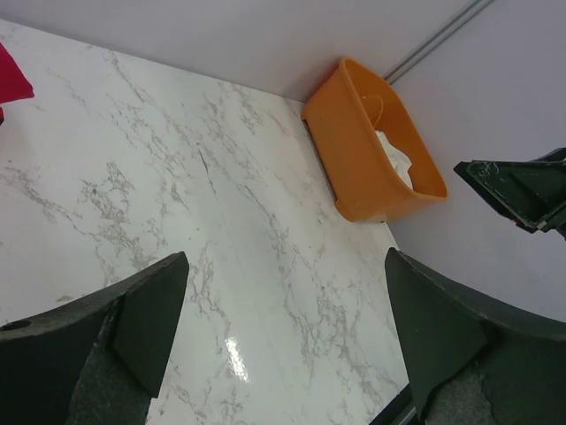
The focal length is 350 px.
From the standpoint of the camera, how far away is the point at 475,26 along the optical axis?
81.4cm

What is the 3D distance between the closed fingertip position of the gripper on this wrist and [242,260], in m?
0.402

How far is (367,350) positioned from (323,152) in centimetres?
44.0

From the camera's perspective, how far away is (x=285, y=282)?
0.580 metres

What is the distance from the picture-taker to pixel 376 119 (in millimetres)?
990

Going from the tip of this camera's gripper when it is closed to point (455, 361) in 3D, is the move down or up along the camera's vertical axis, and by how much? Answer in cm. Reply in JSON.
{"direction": "down", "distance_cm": 1.8}

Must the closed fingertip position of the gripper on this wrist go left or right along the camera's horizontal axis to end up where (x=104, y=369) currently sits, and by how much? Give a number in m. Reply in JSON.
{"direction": "left", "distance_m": 0.042}

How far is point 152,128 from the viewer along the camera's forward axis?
0.544 m

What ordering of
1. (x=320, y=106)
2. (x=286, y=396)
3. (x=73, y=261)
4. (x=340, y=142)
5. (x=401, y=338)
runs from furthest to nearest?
(x=320, y=106) → (x=340, y=142) → (x=286, y=396) → (x=73, y=261) → (x=401, y=338)

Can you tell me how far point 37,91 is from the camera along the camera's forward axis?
0.445 m

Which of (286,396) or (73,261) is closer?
(73,261)

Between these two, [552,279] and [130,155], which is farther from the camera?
[552,279]

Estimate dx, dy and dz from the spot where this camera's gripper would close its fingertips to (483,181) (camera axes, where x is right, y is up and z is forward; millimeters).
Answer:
(193, 51, 188)

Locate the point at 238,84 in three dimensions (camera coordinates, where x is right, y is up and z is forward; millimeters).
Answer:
(-110, 285, 762)

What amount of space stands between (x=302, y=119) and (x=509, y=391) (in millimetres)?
858

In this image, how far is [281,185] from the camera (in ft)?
2.284

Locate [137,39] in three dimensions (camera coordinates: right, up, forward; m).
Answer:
(-0.251, 0.290, 0.571)

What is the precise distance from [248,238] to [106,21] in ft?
1.309

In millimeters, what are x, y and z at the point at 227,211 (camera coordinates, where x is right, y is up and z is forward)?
(-99, 5, 567)

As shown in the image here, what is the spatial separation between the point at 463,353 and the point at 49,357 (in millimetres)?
88

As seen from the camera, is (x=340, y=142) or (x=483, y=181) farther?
(x=340, y=142)

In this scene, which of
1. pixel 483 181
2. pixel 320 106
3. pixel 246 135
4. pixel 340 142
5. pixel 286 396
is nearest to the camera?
pixel 483 181

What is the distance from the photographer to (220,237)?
53.4 cm

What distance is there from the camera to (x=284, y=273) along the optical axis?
58.9cm

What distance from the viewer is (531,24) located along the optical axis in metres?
0.743

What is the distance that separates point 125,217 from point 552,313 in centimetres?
85.5

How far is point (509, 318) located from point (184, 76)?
0.689 m
